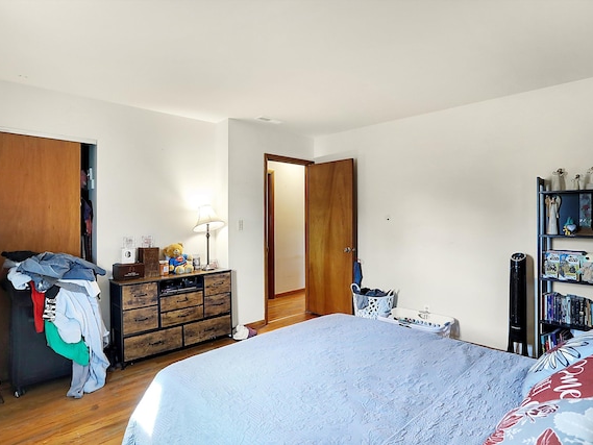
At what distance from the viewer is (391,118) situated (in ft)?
13.3

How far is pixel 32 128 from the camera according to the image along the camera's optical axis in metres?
2.97

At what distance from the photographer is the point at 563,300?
2846 mm

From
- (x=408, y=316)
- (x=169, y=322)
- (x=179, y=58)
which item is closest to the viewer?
(x=179, y=58)

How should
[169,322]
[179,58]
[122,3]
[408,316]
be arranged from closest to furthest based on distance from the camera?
[122,3]
[179,58]
[169,322]
[408,316]

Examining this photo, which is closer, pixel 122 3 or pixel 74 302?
pixel 122 3

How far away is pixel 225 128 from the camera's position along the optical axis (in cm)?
405

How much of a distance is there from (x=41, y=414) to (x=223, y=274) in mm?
1839

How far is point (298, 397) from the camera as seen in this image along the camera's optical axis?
139 centimetres

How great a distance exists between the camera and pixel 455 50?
2.39m

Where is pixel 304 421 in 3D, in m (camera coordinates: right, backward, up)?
(0.03, -1.24, -0.69)

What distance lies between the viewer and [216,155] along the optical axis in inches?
166

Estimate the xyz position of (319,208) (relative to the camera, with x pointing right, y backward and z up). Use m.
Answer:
(0.31, -4.85, 0.18)

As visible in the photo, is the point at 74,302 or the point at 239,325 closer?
the point at 74,302

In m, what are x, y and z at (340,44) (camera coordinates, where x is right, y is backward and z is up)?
(0.28, -2.30, 1.15)

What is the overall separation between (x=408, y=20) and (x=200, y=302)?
2980 mm

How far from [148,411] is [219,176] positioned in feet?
9.78

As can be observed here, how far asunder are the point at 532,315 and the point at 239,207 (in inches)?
122

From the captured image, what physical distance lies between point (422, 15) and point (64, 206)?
319 cm

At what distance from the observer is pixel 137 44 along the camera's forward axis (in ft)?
7.41

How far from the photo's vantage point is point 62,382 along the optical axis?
2.85m

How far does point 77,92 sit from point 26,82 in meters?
0.36

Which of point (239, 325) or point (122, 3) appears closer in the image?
point (122, 3)
